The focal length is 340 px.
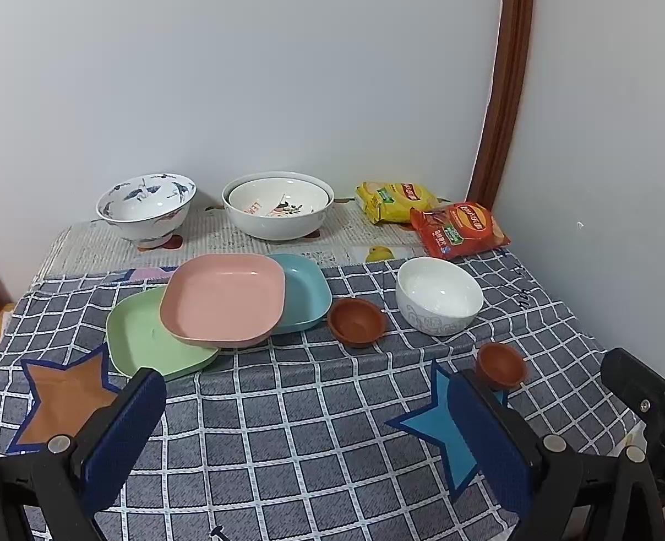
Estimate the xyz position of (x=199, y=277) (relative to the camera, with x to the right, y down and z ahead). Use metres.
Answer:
(-0.172, 0.009, 0.417)

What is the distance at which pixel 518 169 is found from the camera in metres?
0.71

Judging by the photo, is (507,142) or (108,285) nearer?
(108,285)

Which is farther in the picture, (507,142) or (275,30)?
(507,142)

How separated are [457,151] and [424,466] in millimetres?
720

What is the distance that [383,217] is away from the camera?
25.24 inches

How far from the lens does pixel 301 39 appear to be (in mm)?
521

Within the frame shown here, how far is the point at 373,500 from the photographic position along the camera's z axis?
0.847 feet

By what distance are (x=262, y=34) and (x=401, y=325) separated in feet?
1.79

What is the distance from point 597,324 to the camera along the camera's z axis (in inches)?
21.20

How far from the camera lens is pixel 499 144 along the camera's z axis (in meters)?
0.73

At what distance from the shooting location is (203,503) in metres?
0.23

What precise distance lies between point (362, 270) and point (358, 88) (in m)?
0.38

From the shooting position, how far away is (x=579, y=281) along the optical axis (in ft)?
1.91

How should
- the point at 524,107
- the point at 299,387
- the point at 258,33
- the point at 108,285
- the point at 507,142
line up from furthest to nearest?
the point at 507,142
the point at 524,107
the point at 258,33
the point at 108,285
the point at 299,387

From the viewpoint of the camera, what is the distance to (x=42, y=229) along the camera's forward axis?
532 millimetres

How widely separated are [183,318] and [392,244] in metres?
0.38

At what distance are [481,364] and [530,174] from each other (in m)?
0.54

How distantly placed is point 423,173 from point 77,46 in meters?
0.80

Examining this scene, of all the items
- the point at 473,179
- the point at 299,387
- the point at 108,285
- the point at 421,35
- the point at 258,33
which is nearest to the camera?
the point at 299,387

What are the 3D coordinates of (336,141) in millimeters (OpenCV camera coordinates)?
(11, -265, 667)

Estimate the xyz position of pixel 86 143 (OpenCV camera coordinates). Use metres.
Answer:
(-0.465, -0.247, 0.488)

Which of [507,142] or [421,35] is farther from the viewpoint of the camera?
[507,142]
